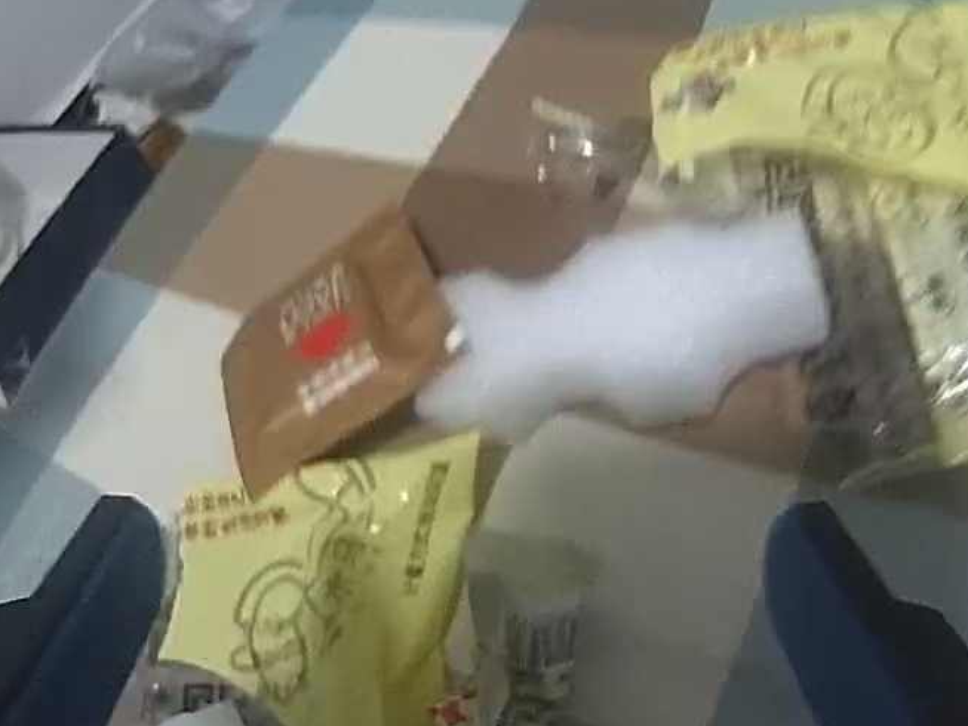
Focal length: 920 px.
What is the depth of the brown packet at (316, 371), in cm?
21.7
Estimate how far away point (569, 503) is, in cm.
18.8
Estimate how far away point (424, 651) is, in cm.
16.8
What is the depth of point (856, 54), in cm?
21.3
